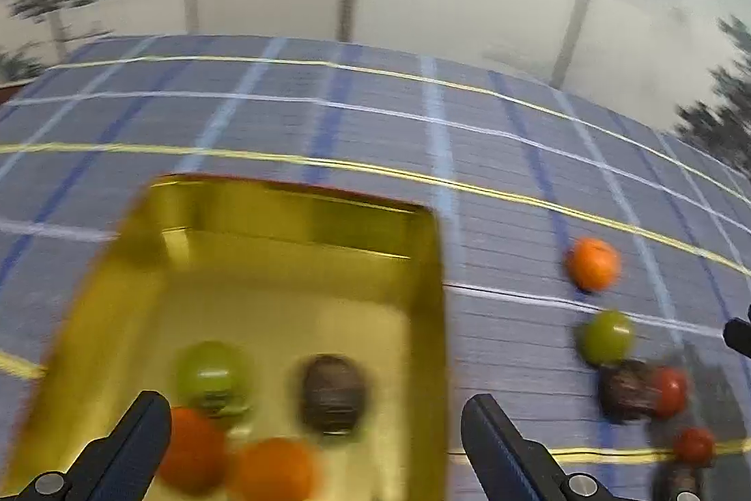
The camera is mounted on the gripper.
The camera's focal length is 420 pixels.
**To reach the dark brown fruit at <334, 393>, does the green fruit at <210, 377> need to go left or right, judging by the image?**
Right.

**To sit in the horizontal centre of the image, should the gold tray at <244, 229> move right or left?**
Right.

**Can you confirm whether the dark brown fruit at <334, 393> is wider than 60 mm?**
No.

